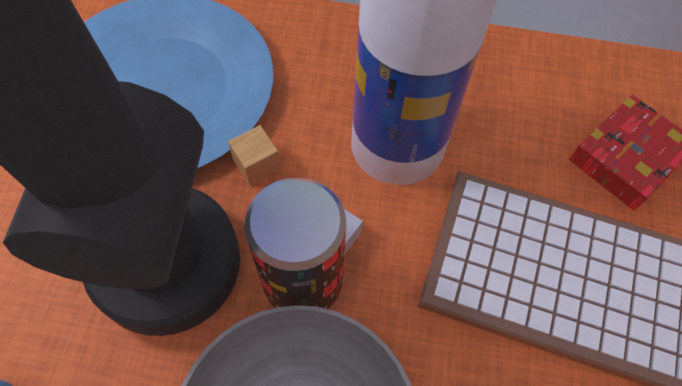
Depth-wise, the box at x=631, y=152 or the can at x=297, y=242: which comes first?
the can

What's the camera depth reading for the spot at pixel x=279, y=252? Roughly is fine.
357 millimeters

How far into the scene is the block at x=255, y=155, counting from the camera? Roughly is fine.
493 millimeters

depth from camera for the spot at pixel x=306, y=355
Roughly is fine.
433 millimeters

Guess how far the spot at pixel x=630, y=261 is from the lens. Roughly is fine.
471 millimeters

